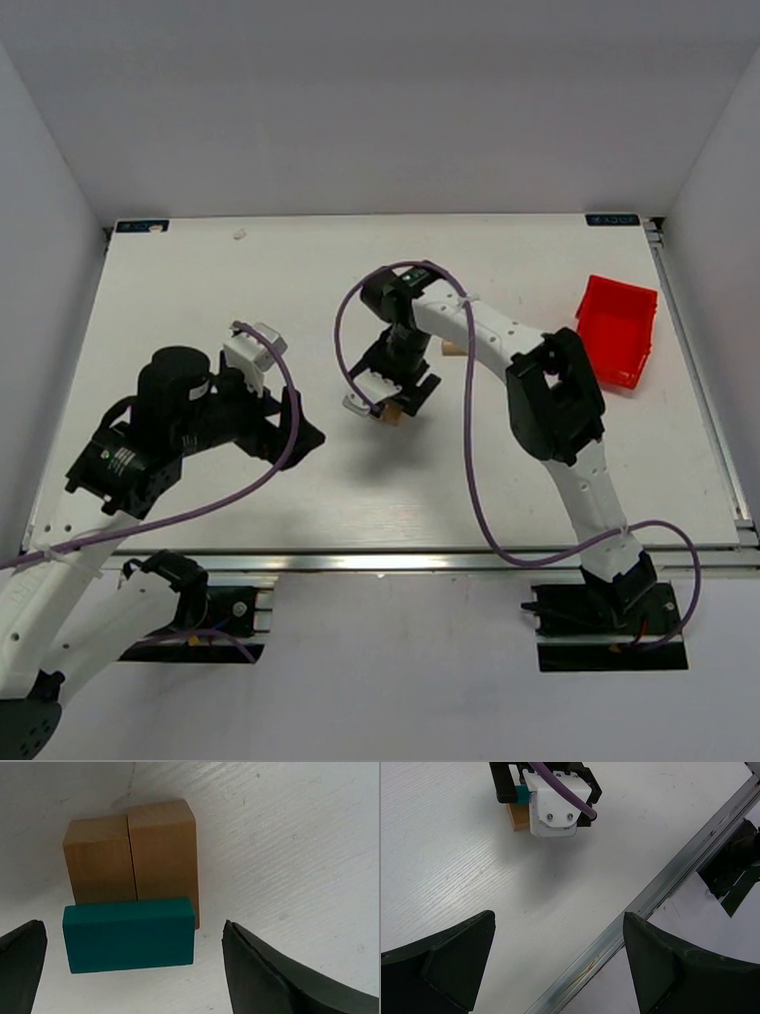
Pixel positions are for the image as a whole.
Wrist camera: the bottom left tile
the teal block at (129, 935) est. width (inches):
1.1
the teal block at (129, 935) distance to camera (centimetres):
14.5
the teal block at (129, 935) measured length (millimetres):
49
